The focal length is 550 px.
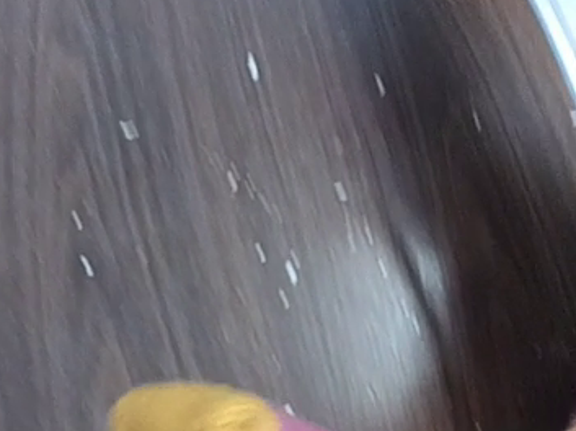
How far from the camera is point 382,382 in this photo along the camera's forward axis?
0.232 metres

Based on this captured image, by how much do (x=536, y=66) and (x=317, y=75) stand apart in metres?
0.134

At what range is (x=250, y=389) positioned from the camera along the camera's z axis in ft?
0.735

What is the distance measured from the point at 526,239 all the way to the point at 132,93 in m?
0.208

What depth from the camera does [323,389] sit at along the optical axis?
0.748 feet

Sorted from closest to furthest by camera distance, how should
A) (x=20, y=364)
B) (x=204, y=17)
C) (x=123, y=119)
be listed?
(x=20, y=364), (x=123, y=119), (x=204, y=17)

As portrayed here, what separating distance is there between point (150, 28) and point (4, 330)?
0.542 ft

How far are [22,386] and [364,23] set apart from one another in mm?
248

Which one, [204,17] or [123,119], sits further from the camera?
[204,17]

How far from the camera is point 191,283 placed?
234 millimetres

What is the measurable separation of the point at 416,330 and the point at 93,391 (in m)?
0.146

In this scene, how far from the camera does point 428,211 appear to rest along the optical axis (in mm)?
258

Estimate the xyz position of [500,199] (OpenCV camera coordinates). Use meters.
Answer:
(0.108, -0.009, 0.266)

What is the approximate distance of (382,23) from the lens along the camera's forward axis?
0.287 metres

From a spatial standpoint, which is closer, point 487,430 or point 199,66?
point 487,430

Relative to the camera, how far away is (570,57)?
0.302 m

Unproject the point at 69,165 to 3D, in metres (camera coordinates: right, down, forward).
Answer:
(-0.102, -0.024, 0.242)

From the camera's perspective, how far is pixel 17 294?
0.222 meters

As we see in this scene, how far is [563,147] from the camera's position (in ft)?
0.923

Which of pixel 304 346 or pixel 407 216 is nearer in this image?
pixel 304 346

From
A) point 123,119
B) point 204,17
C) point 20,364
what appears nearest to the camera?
point 20,364

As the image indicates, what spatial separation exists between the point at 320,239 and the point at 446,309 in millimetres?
67

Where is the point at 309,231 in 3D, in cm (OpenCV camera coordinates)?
(1.0, 0.7, 24.8)
